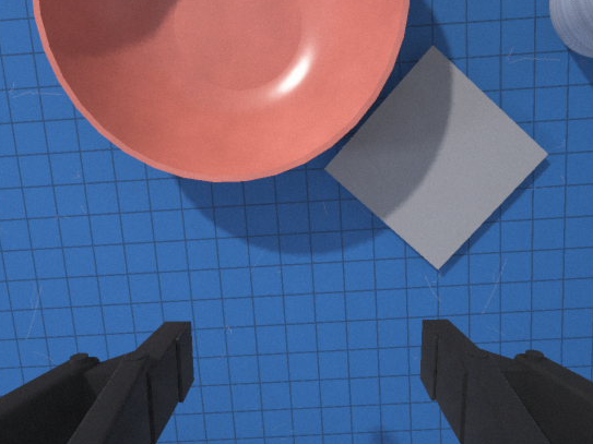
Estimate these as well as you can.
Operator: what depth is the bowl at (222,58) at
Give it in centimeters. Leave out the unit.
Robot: 25.8
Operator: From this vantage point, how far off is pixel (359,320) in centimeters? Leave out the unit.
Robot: 28.0
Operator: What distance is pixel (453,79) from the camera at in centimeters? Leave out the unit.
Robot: 25.2
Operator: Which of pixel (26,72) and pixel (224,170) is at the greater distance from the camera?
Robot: pixel (26,72)
